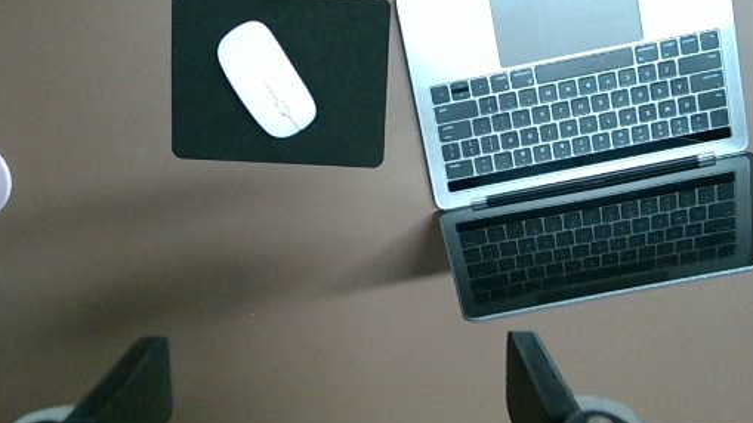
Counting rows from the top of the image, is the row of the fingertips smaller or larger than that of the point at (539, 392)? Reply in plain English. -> The row number is smaller for the fingertips.
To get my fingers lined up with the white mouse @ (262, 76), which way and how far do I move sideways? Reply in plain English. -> Best guess: 95 millimetres to the left.
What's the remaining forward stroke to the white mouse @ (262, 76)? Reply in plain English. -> Close to 369 millimetres.
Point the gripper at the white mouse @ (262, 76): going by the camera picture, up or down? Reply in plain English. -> Go up.
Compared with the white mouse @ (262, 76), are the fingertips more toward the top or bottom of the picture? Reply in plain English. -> The fingertips are nearer the bottom of the picture than the white mouse @ (262, 76).
